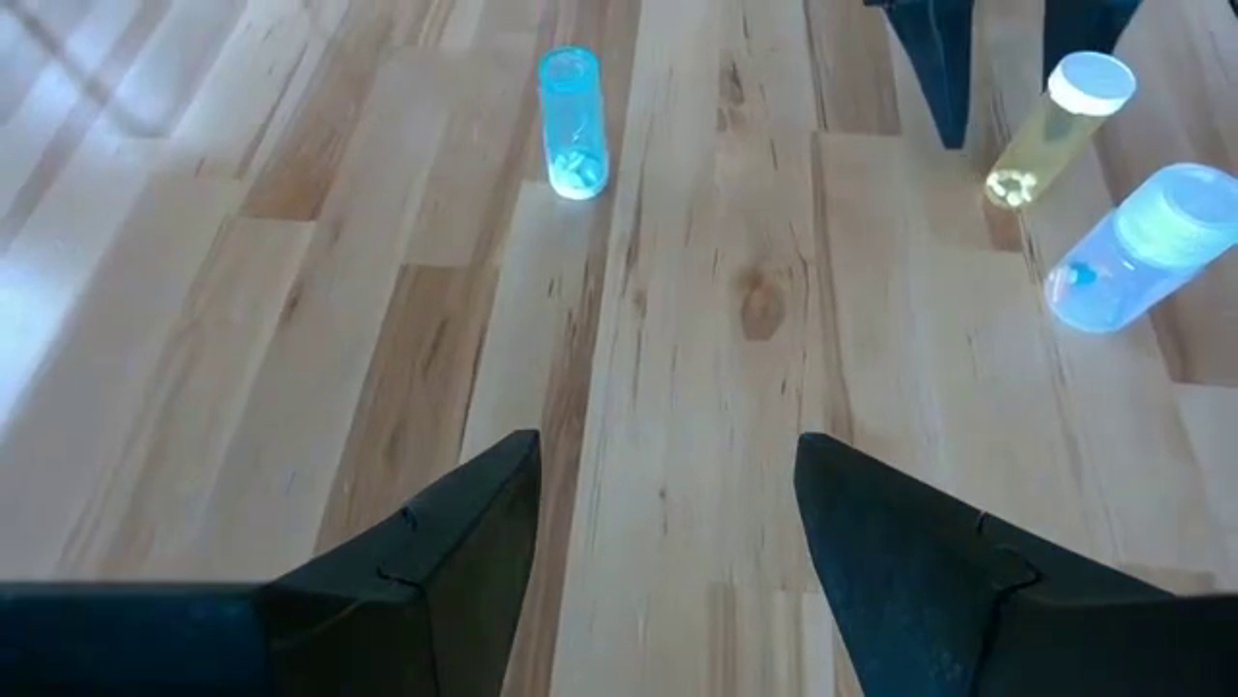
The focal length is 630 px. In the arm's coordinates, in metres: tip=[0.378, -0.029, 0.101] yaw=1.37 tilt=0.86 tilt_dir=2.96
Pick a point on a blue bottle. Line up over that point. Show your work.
Blue bottle: at (1171, 229)
Spot straight below the gripper: (664, 574)
Gap right in the image ≈ 0.163 m
Gap up in the image ≈ 0.094 m
Image right, in the arm's axes = (cos(yaw), sin(yaw)) = (cos(1.37), sin(1.37)) = (0.199, 0.980)
Image up, in the arm's axes = (-sin(yaw), cos(yaw)) = (-0.980, 0.199)
Move = gap right * image right + gap up * image up = 0.163 * (0.199, 0.980) + 0.094 * (-0.980, 0.199) = (-0.060, 0.178) m
Goal = tip + move = (0.378, -0.029) + (-0.060, 0.178) = (0.318, 0.149) m
Length of the move = sqrt((-0.060)^2 + 0.178^2) = 0.188 m
Already lined up (within 0.02 m)? 0.188 >= 0.02, so no
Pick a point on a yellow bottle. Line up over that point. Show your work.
Yellow bottle: at (1093, 84)
Spot straight below the gripper: (664, 574)
Gap right in the image ≈ 0.157 m
Gap up in the image ≈ 0.156 m
Image right, in the arm's axes = (cos(yaw), sin(yaw)) = (cos(1.37), sin(1.37)) = (0.199, 0.980)
Image up, in the arm's axes = (-sin(yaw), cos(yaw)) = (-0.980, 0.199)
Move = gap right * image right + gap up * image up = 0.157 * (0.199, 0.980) + 0.156 * (-0.980, 0.199) = (-0.122, 0.185) m
Goal = tip + move = (0.378, -0.029) + (-0.122, 0.185) = (0.256, 0.156) m
Length of the move = sqrt((-0.122)^2 + 0.185^2) = 0.222 m
Already lined up (within 0.02 m)? 0.222 >= 0.02, so no
